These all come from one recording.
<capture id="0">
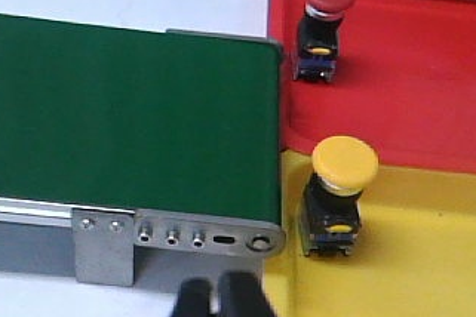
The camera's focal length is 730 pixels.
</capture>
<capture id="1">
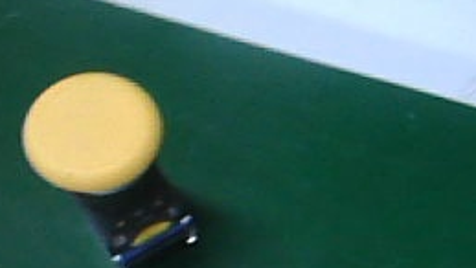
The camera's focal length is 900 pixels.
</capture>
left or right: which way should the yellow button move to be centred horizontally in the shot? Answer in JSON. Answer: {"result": "right"}
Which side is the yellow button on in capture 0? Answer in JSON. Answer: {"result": "right"}
